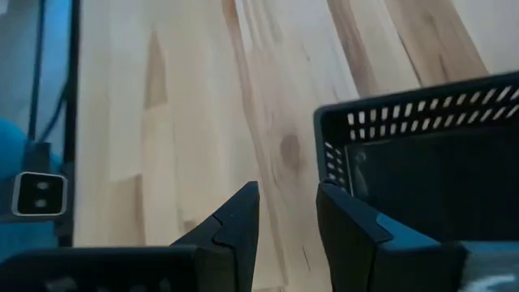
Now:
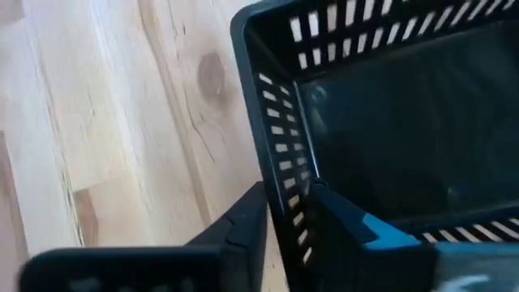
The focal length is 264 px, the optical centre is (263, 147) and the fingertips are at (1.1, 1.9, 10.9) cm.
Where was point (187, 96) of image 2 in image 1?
[272, 161]
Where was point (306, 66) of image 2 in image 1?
[354, 138]
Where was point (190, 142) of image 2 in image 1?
[271, 193]
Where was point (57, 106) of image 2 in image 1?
[180, 162]
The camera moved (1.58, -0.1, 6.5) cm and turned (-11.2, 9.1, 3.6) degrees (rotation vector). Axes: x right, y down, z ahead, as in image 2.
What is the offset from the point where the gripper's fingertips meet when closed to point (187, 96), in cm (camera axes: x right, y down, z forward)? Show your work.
Same point in image 1: (272, 161)
Lens distortion: small
Corrected for the turn = (272, 161) rotated by (11.2, -9.1, -3.6) degrees = (229, 110)
Shift in x = 229 − 187 = 42 px
Pixels from centre = 229 − 263 = -34 px
Depth = (focal length × move right − pixels from centre × move ahead) / shift = (264 × 1.58 − (-34) × 6.5) / 42 = (417.12 − (-221)) / 42 = 638.12 / 42 = 15.2 cm
Right of the camera = (x − centre x) × depth / focal length = (187 − 263) × 15.2 / 264 = -4.4 cm
Down from the camera = (y − centre y) × depth / focal length = (96 − 147) × 15.2 / 264 = -2.9 cm
From the fingertips = (right, down, depth) − fingertips = (-4.4, -2.9, 15.2) − (1.1, 1.9, 10.9) = (-5.5, -4.8, 4.3) cm
Between the fingers? no
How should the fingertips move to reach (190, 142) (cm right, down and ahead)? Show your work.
Same point in image 1: (271, 193)
Lens distortion: small
Corrected for the turn = (271, 193) rotated by (11.2, -9.1, -3.6) degrees = (230, 142)
Shift in x = 230 − 190 = 40 px
Pixels from centre = 230 − 263 = -33 px
Depth = (focal length × move right − pixels from centre × move ahead) / shift = (264 × 1.58 − (-33) × 6.5) / 40 = (417.12 − (-214.5)) / 40 = 631.62 / 40 = 15.8 cm
Right of the camera = (x − centre x) × depth / focal length = (190 − 263) × 15.8 / 264 = -4.4 cm
Down from the camera = (y − centre y) × depth / focal length = (142 − 147) × 15.8 / 264 = -0.3 cm
From the fingertips = (right, down, depth) − fingertips = (-4.4, -0.3, 15.8) − (1.1, 1.9, 10.9) = (-5.5, -2.2, 4.9) cm
Between the fingers? no
